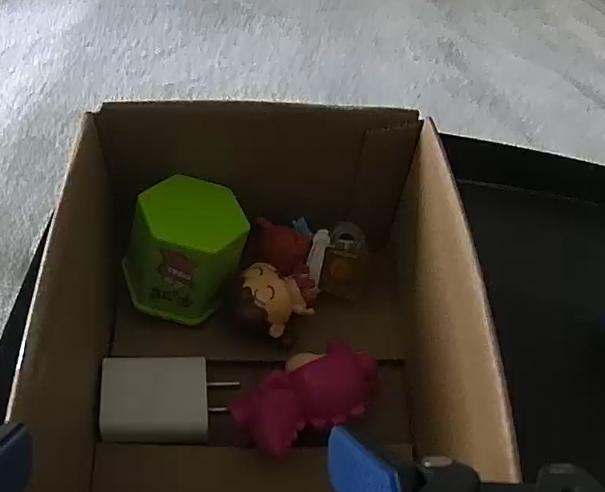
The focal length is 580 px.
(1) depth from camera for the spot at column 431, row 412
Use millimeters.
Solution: Close to 225 millimeters.
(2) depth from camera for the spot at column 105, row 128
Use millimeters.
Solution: Close to 241 millimeters.
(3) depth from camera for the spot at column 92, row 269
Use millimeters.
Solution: Close to 228 millimeters.
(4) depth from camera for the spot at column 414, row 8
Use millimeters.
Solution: Close to 553 millimeters.
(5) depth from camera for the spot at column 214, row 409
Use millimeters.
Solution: Close to 240 millimeters.
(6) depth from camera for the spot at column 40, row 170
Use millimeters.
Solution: Close to 351 millimeters.
